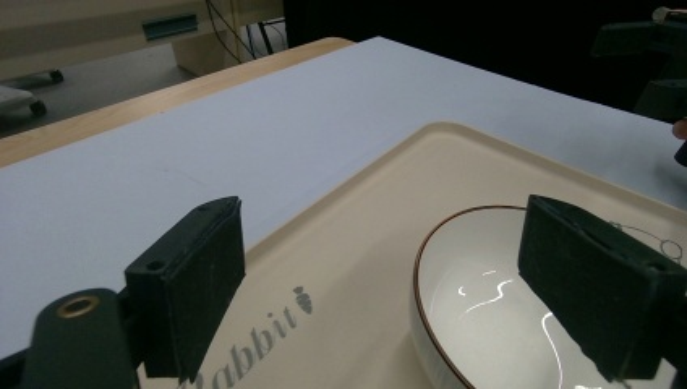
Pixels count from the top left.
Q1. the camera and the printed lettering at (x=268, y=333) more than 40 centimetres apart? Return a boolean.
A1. false

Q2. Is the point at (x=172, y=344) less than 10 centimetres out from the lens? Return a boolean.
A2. true

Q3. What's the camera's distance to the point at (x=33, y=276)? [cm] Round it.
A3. Approximately 22 centimetres.

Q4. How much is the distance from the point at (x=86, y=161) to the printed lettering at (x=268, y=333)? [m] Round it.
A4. About 0.24 metres apart.

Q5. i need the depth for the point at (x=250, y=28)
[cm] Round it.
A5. Approximately 161 centimetres.

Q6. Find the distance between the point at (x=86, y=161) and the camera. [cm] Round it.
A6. It's 30 centimetres away.

